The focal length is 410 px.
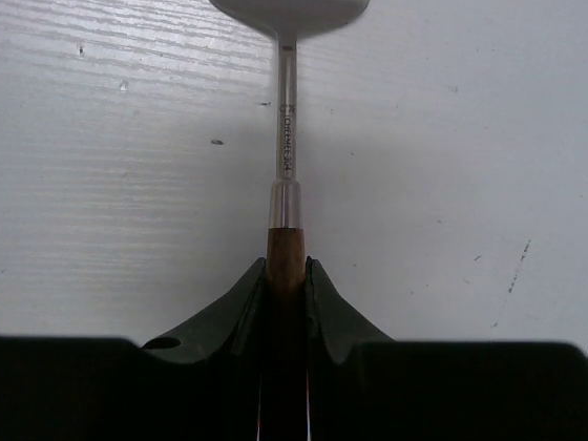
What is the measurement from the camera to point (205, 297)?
161 millimetres

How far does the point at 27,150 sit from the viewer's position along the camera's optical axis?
13.7 centimetres

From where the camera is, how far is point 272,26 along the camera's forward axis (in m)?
0.14

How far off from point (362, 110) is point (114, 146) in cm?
8.8

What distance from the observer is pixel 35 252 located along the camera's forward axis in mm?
146

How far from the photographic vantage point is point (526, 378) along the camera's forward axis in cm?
3.2

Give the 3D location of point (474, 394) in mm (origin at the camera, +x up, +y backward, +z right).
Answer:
(-13, -31, 14)

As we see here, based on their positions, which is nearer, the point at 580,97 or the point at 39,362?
the point at 39,362

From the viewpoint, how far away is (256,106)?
0.14 metres

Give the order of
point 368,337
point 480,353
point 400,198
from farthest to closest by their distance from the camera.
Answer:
point 400,198 → point 368,337 → point 480,353

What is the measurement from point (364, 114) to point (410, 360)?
0.428ft

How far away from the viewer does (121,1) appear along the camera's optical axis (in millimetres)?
130

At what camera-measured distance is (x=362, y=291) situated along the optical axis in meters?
0.17

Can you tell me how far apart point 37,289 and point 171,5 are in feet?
0.36

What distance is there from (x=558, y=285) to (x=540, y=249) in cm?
2.3

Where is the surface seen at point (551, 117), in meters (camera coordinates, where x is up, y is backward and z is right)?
(0.042, -0.164, 0.106)

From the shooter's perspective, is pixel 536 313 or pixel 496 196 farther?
pixel 536 313

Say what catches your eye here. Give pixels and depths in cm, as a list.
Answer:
- spatula (285, 133): 13.6 cm
